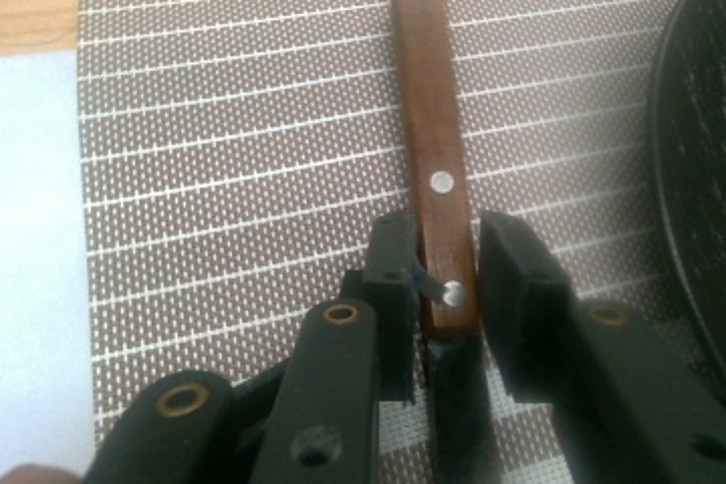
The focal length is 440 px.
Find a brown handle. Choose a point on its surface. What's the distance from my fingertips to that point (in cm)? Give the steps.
Where the fingertips would meet: pixel (439, 249), depth ≈ 11.2 cm
Brown handle: pixel (424, 51), depth ≈ 10.7 cm
Ahead = object depth - fingertip depth = 10.7 - 11.2 = -0.5 cm
Right of the fingertips ≈ -0.4 cm
Down from the fingertips ≈ -4.9 cm
Total distance = √(ahead² + right² + down²) = √((-0.5)² + (-0.4)² + (-4.9)²) = 4.9 cm
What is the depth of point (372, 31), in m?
0.134
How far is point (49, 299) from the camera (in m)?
0.102
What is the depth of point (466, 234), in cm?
9.6
